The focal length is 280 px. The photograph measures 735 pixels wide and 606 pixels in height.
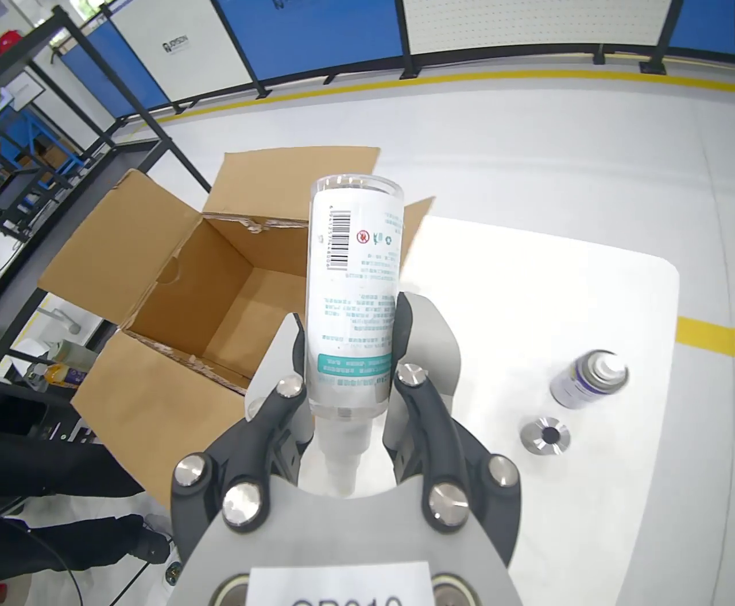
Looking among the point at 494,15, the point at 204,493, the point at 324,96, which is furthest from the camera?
the point at 324,96

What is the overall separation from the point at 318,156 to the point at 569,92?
197.7cm

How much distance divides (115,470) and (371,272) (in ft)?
3.70

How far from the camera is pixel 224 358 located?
520mm

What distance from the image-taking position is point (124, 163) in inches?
30.70

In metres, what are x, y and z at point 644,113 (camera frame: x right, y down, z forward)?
(1.482, -0.997, 1.284)

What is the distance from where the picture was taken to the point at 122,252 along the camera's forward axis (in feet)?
1.36

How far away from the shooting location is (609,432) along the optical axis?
1.015 ft

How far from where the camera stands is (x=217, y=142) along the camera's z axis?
7.437 ft

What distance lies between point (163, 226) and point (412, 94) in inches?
82.18

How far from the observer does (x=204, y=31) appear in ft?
7.09

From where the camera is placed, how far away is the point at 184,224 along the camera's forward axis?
0.47 metres

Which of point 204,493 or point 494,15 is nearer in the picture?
point 204,493

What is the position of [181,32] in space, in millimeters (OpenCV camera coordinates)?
(-1577, -2396, 2215)

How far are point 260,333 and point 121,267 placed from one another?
0.24 metres

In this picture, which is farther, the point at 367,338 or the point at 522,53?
the point at 522,53

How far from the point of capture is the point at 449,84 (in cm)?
183.6

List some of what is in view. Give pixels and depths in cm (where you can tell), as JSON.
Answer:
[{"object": "short metal cylinder", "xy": [545, 436], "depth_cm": 29.1}, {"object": "white table", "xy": [545, 287], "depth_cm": 40.7}, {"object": "clear bottle", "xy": [350, 258]}, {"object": "small spray can", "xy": [589, 377], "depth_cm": 26.1}]
